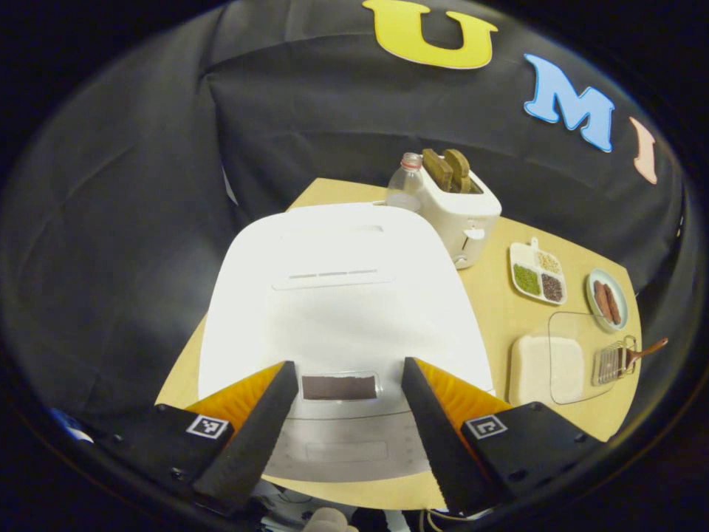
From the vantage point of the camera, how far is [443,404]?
91 millimetres

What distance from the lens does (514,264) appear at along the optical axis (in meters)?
0.427

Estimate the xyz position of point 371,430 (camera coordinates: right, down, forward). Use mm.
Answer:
(12, 127, 124)

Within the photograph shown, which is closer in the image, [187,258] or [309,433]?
[309,433]

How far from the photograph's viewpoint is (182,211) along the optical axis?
1.683 feet

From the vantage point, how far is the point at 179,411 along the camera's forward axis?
64 mm

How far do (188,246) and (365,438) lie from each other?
69.7cm

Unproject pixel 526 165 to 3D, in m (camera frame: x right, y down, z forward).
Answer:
(0.356, -0.234, 0.347)

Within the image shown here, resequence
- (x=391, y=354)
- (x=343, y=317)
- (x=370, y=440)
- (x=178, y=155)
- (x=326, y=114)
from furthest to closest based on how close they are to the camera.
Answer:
(x=178, y=155), (x=326, y=114), (x=343, y=317), (x=391, y=354), (x=370, y=440)

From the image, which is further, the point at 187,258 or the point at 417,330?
the point at 187,258

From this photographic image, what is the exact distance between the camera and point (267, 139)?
42.1cm

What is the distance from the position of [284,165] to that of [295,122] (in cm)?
12.3

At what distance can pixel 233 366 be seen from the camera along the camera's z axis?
153 millimetres

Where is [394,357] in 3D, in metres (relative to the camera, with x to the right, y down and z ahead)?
(0.030, 0.076, 0.161)

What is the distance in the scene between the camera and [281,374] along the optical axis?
5.02 inches

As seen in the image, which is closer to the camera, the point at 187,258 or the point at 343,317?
the point at 343,317

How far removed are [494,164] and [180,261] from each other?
842mm

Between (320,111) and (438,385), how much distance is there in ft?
1.624

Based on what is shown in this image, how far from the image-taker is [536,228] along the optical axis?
0.470 m

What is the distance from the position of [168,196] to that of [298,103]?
42.6cm

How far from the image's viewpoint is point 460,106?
0.296 metres

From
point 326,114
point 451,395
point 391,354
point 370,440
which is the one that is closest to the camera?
point 451,395

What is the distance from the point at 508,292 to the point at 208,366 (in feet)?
1.692
